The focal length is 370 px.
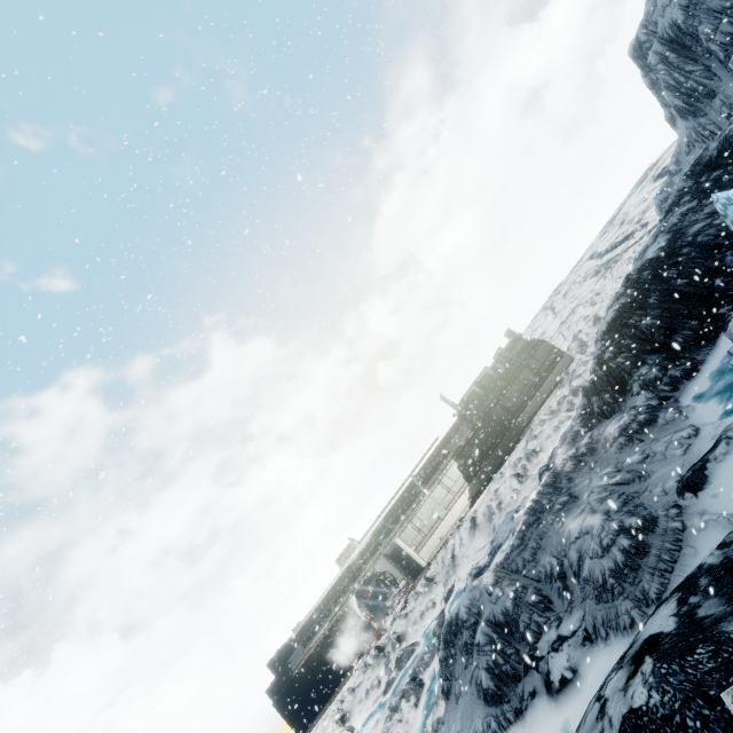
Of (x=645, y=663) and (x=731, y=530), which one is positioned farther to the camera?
(x=731, y=530)

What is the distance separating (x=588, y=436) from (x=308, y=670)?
2546 cm

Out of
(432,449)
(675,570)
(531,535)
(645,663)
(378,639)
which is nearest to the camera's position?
(645,663)

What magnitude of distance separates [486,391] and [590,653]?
21050mm

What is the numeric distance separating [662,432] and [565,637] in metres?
6.31

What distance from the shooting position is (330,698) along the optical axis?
2450 centimetres

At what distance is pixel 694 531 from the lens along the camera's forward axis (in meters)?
7.18

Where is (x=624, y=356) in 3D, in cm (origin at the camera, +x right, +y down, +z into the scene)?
(999, -38, 1417)

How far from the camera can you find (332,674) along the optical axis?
2517cm

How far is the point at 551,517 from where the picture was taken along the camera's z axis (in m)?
11.0

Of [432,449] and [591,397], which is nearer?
[591,397]

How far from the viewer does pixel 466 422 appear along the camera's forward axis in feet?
92.6

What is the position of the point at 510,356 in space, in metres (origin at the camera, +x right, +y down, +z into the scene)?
(11.08, -0.75, 28.25)

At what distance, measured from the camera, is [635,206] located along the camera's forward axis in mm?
46094

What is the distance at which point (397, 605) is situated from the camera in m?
24.6

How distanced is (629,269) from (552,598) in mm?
31273

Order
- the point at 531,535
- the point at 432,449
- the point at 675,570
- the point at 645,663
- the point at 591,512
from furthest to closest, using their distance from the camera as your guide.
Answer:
the point at 432,449 → the point at 531,535 → the point at 591,512 → the point at 675,570 → the point at 645,663

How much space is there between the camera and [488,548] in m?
18.8

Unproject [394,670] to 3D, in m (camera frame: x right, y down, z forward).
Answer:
(1.46, 15.78, 19.02)

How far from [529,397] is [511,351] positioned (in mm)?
14749

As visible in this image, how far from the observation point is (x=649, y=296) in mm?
14945

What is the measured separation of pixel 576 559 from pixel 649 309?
10.7 meters
